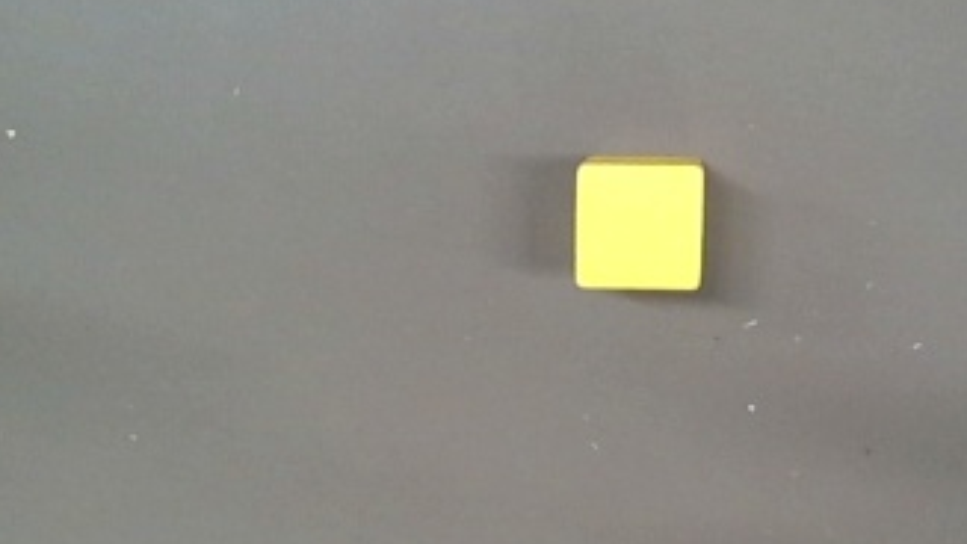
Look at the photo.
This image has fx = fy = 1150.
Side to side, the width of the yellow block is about 4.9cm.
